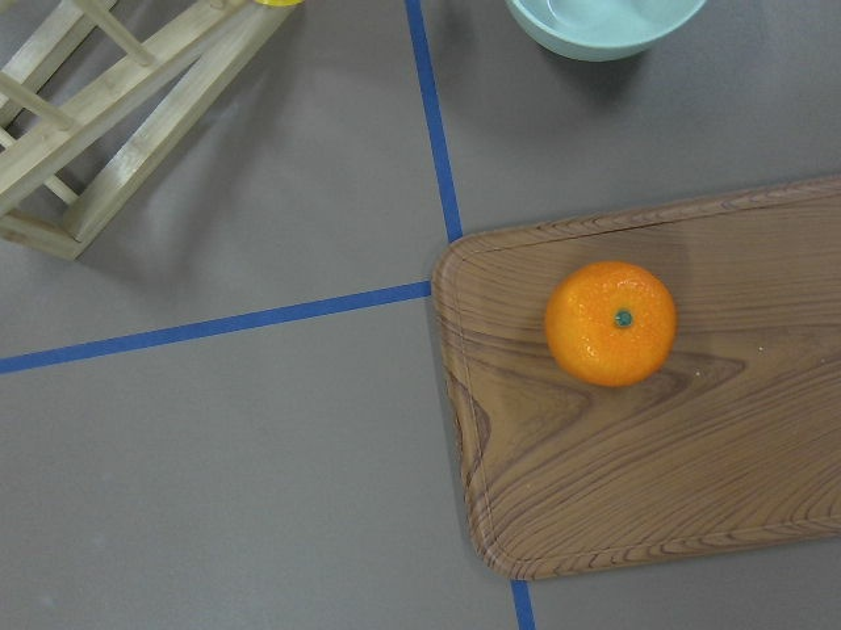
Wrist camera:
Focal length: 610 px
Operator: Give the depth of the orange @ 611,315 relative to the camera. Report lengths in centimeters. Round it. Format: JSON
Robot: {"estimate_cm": 33}
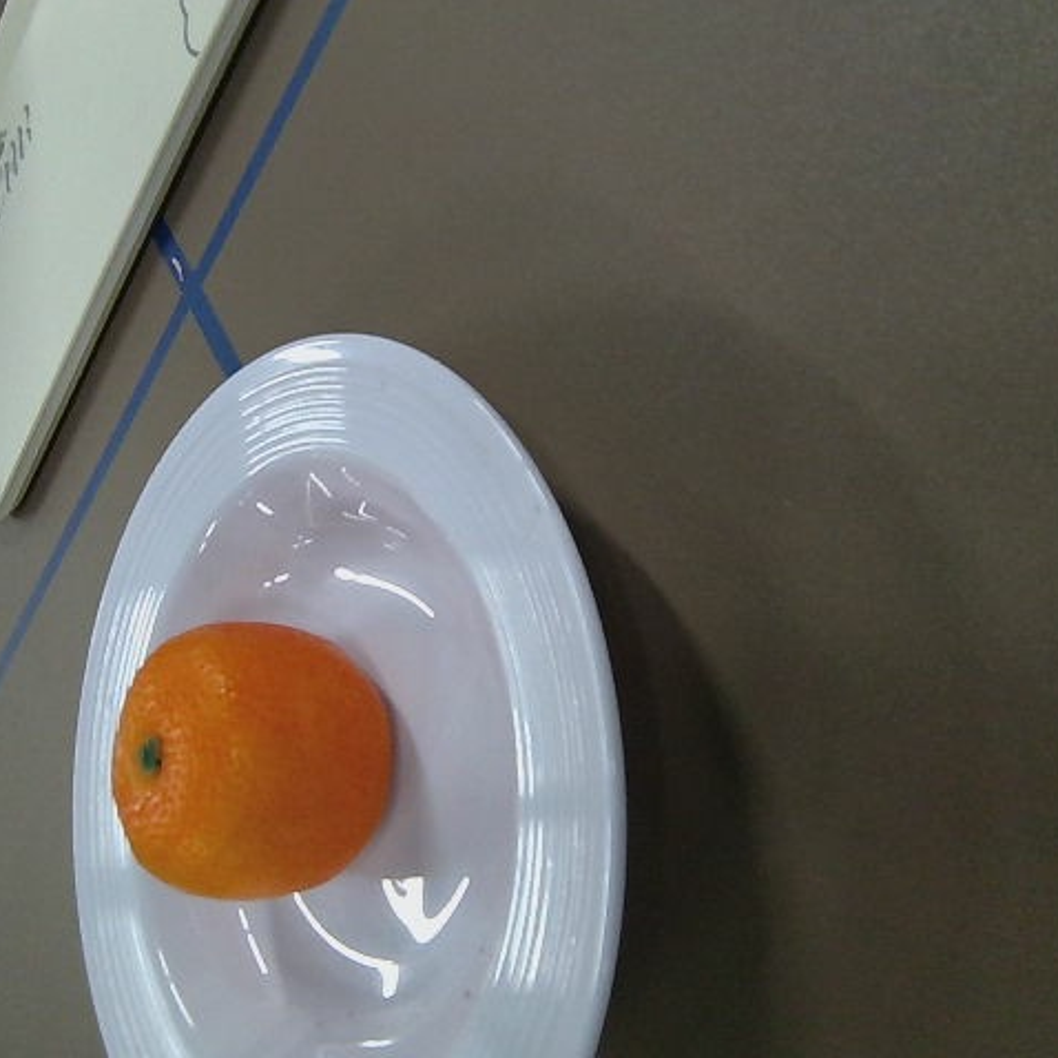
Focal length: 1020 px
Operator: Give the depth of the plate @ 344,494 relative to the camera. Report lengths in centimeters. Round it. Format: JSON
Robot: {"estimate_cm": 26}
